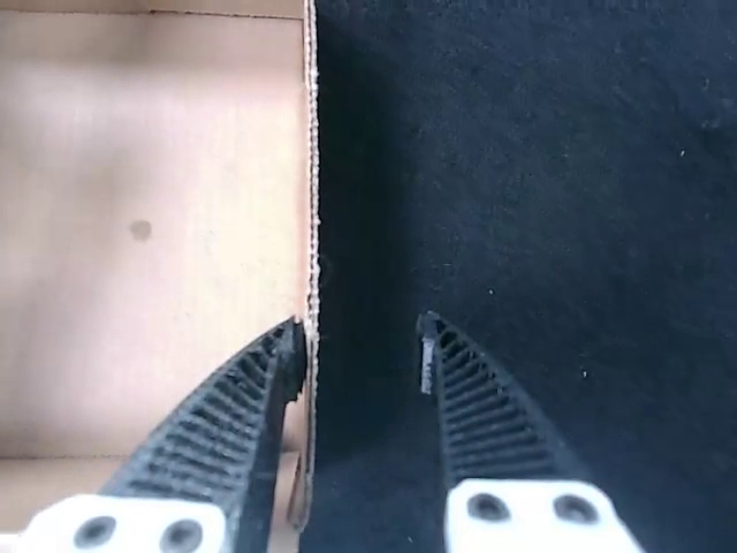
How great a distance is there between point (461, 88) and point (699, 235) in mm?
92

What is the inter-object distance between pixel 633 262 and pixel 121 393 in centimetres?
16.4

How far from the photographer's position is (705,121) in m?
0.18

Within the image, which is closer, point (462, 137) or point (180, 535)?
point (180, 535)

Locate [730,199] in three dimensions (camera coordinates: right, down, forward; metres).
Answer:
(0.122, -0.023, 0.173)

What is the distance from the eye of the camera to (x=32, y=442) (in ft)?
0.49

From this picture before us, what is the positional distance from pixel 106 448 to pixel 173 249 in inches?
2.43

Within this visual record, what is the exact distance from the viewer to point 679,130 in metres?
0.17

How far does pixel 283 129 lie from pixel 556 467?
12.9cm

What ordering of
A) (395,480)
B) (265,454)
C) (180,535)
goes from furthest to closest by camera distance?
(395,480) → (265,454) → (180,535)

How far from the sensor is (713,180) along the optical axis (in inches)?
6.83

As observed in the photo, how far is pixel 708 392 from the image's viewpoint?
0.544 feet

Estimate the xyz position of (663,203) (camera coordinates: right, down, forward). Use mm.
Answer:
(99, -22, 172)

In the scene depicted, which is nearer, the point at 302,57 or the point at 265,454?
the point at 265,454

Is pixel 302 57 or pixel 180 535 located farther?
pixel 302 57

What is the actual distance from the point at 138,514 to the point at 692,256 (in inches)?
6.84

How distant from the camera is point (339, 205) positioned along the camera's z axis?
170 mm

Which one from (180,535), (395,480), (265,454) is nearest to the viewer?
(180,535)

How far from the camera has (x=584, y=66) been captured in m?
0.18

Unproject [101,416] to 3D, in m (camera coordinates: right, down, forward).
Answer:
(-0.075, 0.042, 0.151)

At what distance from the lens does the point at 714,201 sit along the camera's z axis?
17.3 centimetres

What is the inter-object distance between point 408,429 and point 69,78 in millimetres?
156

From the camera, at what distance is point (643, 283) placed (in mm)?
169
